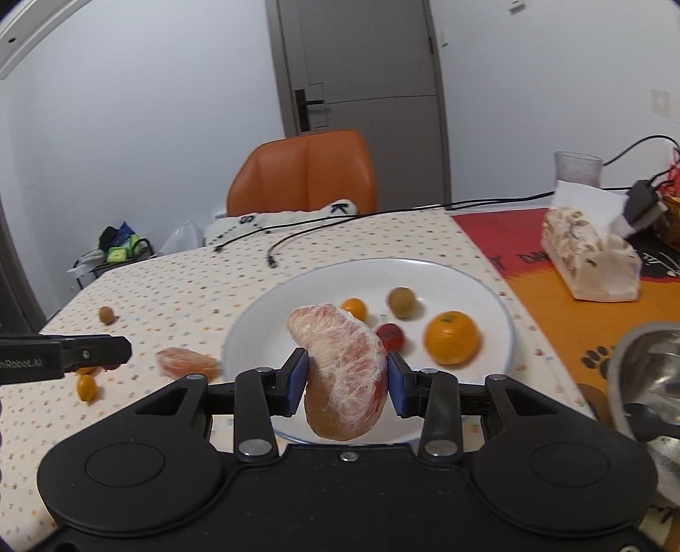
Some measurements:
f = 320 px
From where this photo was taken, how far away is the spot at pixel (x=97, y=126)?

1.363 m.

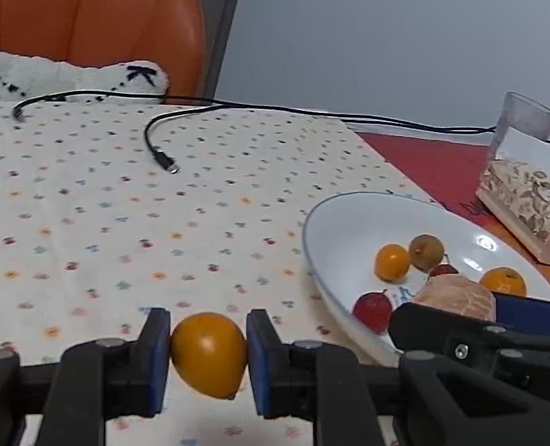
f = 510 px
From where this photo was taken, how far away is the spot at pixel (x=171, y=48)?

0.784 m.

